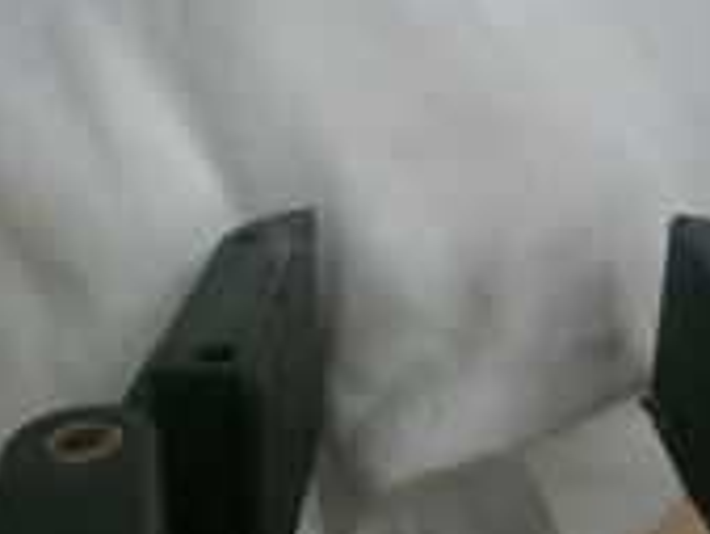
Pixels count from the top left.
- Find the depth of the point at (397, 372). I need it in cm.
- about 11cm
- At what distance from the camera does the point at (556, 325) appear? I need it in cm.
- about 11cm
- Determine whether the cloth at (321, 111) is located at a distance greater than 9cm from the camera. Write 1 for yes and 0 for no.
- 1
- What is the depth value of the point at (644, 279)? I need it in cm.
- about 12cm
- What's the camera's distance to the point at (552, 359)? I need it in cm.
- about 11cm
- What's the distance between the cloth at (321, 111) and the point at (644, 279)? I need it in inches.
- about 2in
